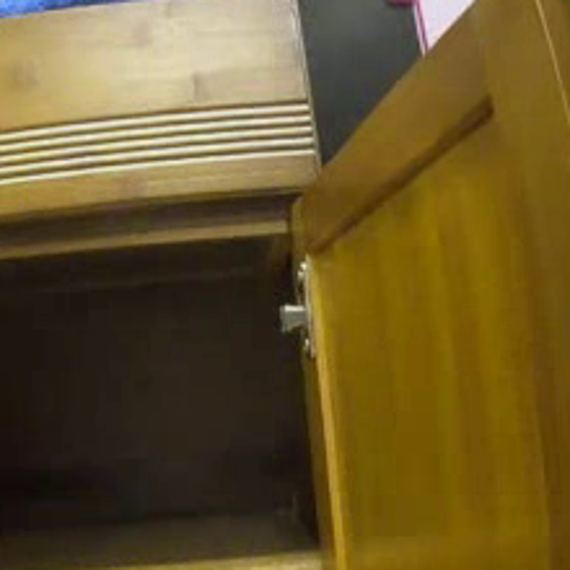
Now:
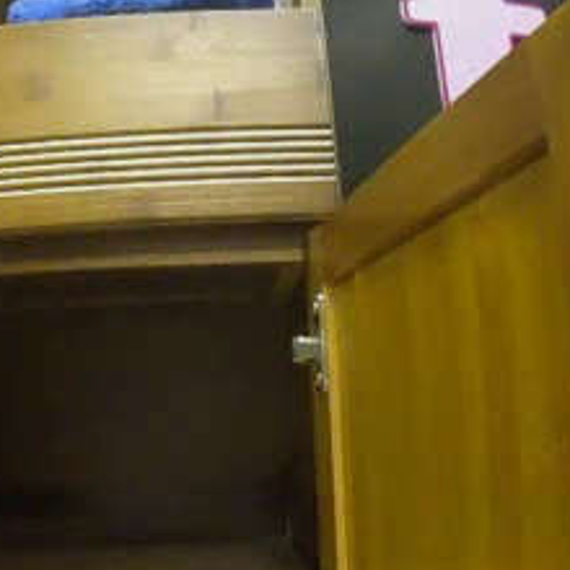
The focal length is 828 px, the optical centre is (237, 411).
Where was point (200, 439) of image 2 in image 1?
[203, 417]
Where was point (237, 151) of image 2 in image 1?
[219, 130]
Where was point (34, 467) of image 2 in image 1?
[42, 452]
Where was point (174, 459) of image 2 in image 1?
[179, 438]
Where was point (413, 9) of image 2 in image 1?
out of view
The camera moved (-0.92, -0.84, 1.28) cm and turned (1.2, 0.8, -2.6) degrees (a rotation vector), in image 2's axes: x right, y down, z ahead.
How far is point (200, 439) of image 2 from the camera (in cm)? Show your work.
Match in image 1: (203, 417)
Lens distortion: small
With the camera's turn undone = (203, 417) rotated by (-1.2, -0.8, 2.6) degrees = (191, 433)
Disparity in x = 191 - 200 = -9 px, too small to triangulate
Depth ≈ 81.4 cm
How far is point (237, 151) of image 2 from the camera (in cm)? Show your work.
Match in image 1: (219, 130)
Lens distortion: too large to triangulate
Depth ≈ 44.3 cm
